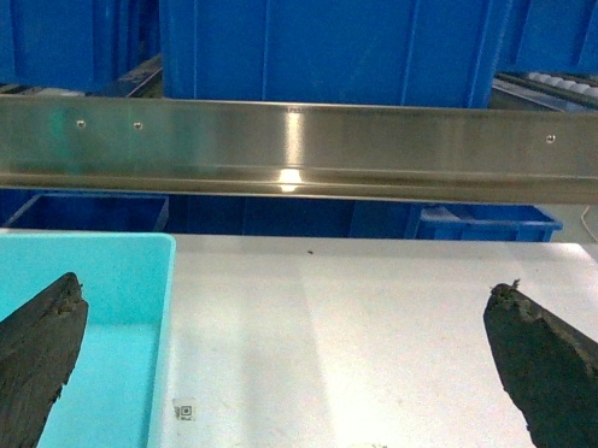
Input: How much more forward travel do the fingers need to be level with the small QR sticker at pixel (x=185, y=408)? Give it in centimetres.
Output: Approx. 15.8 cm.
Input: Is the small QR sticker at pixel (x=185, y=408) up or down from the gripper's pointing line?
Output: Down.
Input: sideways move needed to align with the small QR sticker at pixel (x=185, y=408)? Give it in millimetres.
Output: Left by 54 mm.
